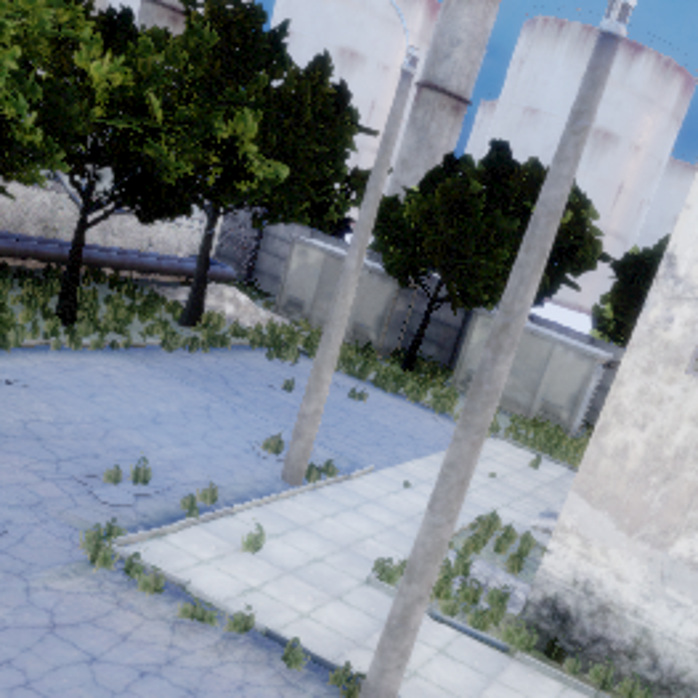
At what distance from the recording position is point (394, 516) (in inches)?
733

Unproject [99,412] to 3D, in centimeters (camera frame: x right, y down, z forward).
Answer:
(-541, 158, 1978)

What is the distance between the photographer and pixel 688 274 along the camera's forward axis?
12.9 m

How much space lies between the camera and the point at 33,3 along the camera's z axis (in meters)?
22.7

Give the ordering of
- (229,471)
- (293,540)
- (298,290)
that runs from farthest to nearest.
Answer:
1. (298,290)
2. (229,471)
3. (293,540)

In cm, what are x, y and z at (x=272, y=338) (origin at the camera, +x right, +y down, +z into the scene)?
(-261, -14, 3187)

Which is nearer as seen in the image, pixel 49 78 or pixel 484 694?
pixel 484 694

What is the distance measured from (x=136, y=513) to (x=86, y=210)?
13.1 m

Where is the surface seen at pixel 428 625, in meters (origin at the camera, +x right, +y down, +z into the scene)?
(1.35, 4.71, 13.85)

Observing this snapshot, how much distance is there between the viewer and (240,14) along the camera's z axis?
28.4m

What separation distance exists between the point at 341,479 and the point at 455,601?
541 centimetres

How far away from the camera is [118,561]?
13.2 m

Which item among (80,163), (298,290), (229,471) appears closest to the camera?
(229,471)

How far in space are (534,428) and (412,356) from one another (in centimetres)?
637

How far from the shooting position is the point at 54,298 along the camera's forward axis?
96.2 ft

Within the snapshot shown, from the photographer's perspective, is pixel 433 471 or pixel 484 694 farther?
pixel 433 471

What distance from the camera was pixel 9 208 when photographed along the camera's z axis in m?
31.6

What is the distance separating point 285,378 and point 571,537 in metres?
15.8

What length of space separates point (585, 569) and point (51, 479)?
9.44 meters

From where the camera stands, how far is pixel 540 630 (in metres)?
13.9

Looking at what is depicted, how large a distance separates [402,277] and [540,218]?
84.5 ft

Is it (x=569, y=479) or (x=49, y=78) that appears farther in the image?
(x=569, y=479)

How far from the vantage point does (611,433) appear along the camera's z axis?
13386 mm
